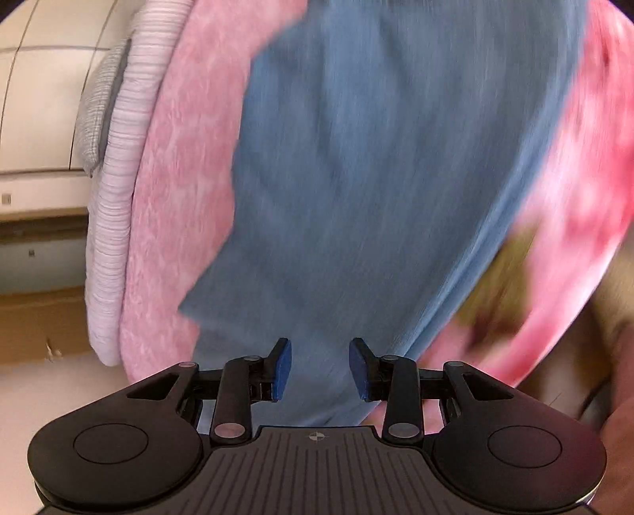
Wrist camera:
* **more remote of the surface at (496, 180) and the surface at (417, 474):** The surface at (496, 180).
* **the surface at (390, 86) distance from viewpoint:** 170mm.
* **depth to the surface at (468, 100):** 139mm.
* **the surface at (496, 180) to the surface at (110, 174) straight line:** 839mm.
